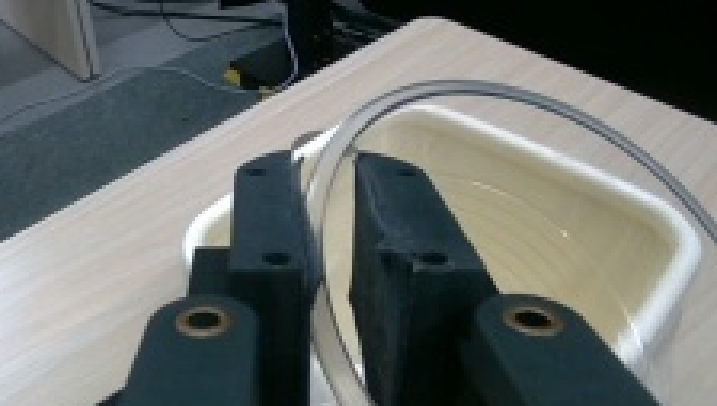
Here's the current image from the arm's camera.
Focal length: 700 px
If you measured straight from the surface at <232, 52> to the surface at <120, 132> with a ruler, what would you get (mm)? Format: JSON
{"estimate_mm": 441}

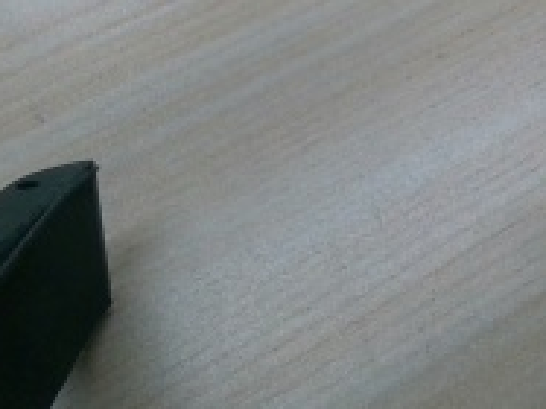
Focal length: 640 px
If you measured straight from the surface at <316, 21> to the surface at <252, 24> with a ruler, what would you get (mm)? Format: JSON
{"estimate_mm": 13}

